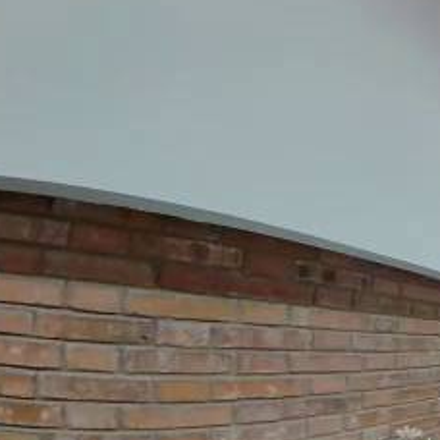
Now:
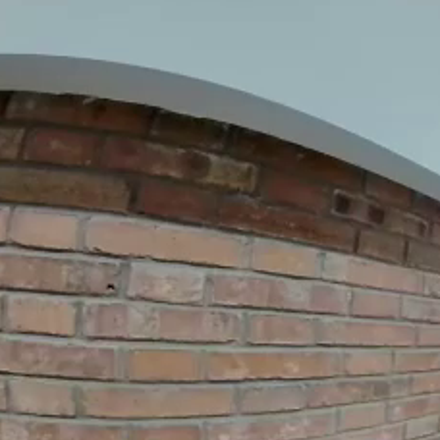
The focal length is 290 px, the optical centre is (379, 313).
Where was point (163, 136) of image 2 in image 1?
[175, 232]
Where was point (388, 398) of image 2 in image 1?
[345, 411]
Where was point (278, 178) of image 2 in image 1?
[257, 257]
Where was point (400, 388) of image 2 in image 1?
[354, 403]
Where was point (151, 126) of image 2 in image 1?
[166, 225]
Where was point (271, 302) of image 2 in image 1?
[255, 343]
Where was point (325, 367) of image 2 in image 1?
[295, 389]
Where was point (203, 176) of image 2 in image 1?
[205, 259]
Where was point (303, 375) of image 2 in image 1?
[279, 395]
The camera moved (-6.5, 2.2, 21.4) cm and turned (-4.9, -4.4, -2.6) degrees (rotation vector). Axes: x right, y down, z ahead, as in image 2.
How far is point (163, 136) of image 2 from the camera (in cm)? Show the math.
In image 1: (175, 232)
Lens distortion: too large to triangulate
Depth by eye ≈ 32.2 cm
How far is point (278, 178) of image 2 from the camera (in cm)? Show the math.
In image 1: (257, 257)
Lens distortion: too large to triangulate
Depth by eye ≈ 43.2 cm
